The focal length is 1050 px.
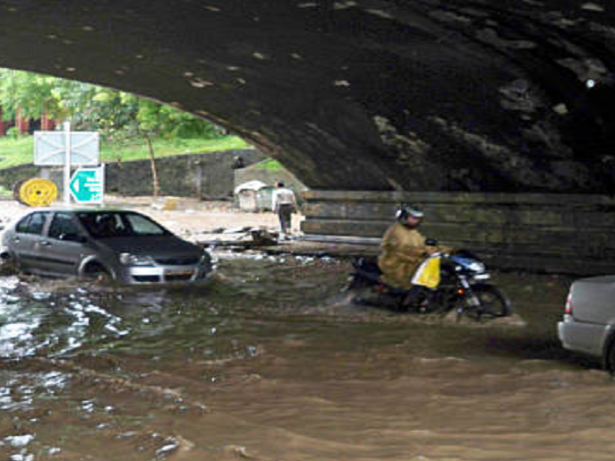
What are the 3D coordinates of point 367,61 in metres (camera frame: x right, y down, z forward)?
(1.01, -2.85, 17.82)

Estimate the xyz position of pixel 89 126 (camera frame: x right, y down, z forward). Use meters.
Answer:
(-10.40, -4.94, 49.99)

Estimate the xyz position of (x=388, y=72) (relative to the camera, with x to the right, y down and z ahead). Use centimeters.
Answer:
(139, -273, 1825)

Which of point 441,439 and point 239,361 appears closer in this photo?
point 441,439

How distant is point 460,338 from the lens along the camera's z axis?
12026 millimetres

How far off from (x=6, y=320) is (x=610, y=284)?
7725 mm

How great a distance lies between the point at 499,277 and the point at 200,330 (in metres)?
8.83

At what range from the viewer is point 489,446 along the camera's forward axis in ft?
23.5

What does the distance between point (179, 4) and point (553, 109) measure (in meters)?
6.81

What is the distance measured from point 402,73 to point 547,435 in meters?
11.6

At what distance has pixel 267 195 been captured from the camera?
41.8 metres

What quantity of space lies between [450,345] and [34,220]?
382 inches

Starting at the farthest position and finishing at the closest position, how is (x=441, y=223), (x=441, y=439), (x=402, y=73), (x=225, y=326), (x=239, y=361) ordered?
(x=441, y=223), (x=402, y=73), (x=225, y=326), (x=239, y=361), (x=441, y=439)

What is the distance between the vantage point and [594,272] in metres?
19.9

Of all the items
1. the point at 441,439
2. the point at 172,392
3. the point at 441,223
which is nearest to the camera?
the point at 441,439

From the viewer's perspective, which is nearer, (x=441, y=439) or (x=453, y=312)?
(x=441, y=439)

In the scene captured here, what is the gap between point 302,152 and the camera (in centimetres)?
2519

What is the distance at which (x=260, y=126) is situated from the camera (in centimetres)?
2490

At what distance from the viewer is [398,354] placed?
11089 mm

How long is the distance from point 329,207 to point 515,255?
6.04 meters

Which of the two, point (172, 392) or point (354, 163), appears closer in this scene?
point (172, 392)

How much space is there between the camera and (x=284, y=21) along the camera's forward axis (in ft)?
51.8

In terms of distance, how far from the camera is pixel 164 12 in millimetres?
15455
